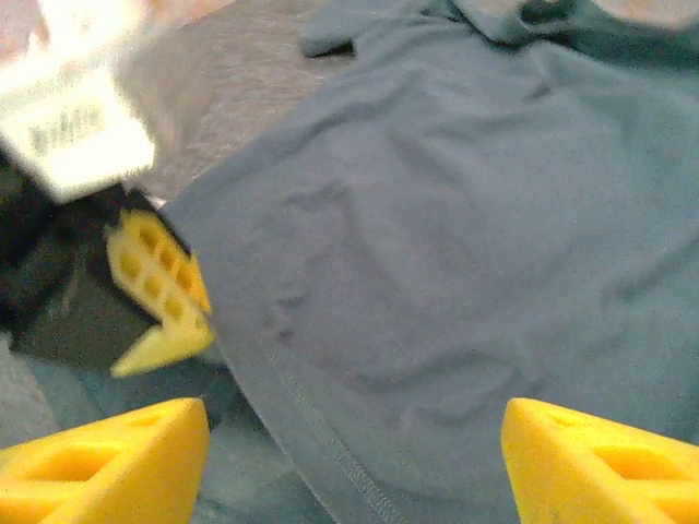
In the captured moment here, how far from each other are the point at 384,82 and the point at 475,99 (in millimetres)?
95

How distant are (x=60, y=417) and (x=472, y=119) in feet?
1.222

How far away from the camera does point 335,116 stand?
0.405 m

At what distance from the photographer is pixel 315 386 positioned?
0.234 m

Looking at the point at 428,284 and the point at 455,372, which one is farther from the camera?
the point at 428,284

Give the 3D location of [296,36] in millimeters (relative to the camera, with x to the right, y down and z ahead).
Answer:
(-73, -282, 538)

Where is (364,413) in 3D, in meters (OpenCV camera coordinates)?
(0.005, 0.081, 0.222)

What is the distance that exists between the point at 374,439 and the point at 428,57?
403 mm

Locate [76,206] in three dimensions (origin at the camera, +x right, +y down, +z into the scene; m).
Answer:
(-0.092, -0.017, 0.141)

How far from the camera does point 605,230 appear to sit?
0.919 feet

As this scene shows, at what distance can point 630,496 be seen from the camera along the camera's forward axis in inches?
2.25

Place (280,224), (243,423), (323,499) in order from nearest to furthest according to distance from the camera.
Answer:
(323,499), (243,423), (280,224)

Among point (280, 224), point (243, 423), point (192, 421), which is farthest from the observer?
point (280, 224)

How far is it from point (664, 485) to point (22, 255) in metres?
0.166

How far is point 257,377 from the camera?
0.233 metres

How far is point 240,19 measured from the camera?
23.62 inches

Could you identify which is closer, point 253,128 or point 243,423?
point 243,423

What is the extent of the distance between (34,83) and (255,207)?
0.239m

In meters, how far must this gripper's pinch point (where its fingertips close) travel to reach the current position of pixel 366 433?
0.133

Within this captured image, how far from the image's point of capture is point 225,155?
38.8cm

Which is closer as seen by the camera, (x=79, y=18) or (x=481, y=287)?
(x=79, y=18)

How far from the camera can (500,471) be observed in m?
0.197

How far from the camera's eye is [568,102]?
1.238 feet

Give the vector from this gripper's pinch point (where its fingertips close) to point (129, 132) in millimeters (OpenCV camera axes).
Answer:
(-54, -65, 7)

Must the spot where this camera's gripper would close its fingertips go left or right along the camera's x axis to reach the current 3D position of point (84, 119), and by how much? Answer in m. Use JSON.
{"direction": "left", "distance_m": 0.064}

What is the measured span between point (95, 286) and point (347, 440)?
0.139 m

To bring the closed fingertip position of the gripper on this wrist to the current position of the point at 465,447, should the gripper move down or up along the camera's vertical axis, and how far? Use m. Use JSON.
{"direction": "down", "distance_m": 0.056}
